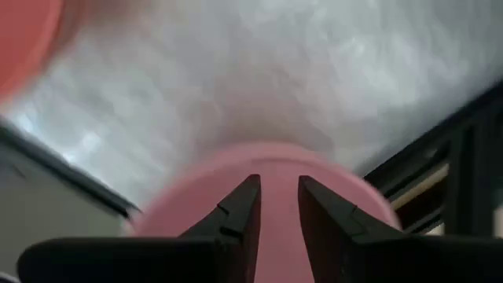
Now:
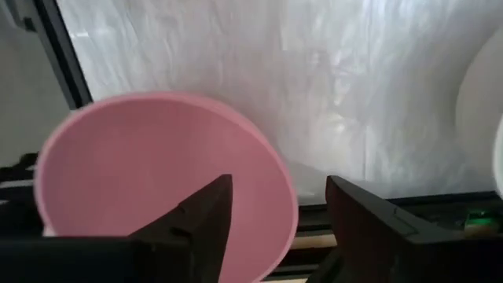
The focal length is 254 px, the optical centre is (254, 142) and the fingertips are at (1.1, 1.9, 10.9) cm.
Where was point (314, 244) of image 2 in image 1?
[418, 191]
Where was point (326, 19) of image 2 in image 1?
out of view
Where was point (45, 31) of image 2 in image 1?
[47, 170]
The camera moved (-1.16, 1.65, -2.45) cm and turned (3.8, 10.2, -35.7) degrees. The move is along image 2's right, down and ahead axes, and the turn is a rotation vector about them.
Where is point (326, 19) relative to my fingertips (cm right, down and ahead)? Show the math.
In image 1: out of view, so can't triangulate
Depth ~ 18.0 cm
Right of the camera = (x - centre x) * depth / focal length = (326 - 254) * 18.0 / 254 = 5.1 cm
Down from the camera = (y - centre y) * depth / focal length = (19 - 142) * 18.0 / 254 = -8.7 cm
From the fingertips = (right, down, depth) - fingertips = (5.1, -8.7, 18.0) - (1.1, 1.9, 10.9) = (4.0, -10.6, 7.1) cm
Between the fingers? no
